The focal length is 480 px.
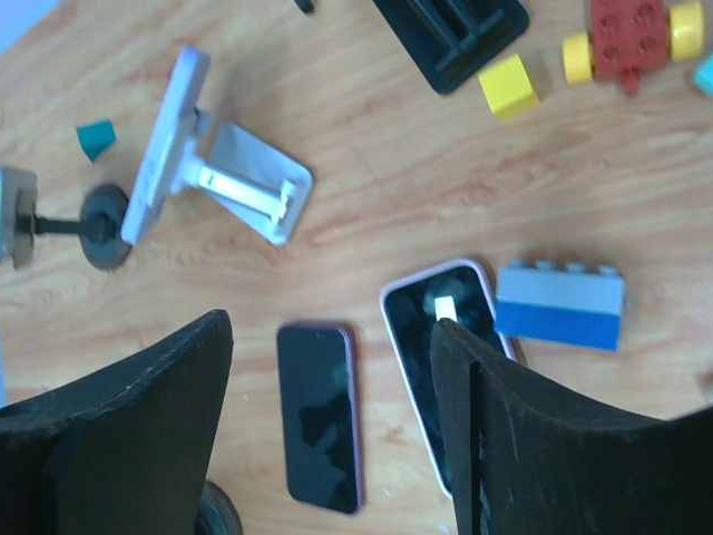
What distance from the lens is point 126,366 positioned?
9.8 centimetres

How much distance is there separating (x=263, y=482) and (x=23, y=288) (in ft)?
1.420

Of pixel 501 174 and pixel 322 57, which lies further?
pixel 322 57

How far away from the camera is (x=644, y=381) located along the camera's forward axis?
0.886ft

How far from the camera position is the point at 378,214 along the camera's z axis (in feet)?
1.144

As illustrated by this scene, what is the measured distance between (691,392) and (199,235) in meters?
0.387

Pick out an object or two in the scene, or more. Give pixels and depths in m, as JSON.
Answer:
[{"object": "dark round-base stand", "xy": [104, 225], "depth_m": 0.482}, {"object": "white phone stand", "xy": [254, 190], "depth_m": 0.353}]

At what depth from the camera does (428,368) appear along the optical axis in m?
0.321

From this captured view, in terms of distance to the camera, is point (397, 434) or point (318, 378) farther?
point (318, 378)

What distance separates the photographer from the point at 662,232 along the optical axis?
262mm

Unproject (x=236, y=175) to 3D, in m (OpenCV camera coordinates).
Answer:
(-0.089, -0.068, 0.351)

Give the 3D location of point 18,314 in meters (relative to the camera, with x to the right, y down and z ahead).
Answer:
(-0.448, 0.063, 0.620)

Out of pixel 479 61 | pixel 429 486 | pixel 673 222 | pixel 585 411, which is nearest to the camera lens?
pixel 585 411

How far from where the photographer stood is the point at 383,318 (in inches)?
13.77

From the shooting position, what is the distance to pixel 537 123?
292 mm

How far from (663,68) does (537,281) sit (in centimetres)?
13.3

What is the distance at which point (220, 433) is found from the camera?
0.440 meters

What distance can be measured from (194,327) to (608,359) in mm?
246
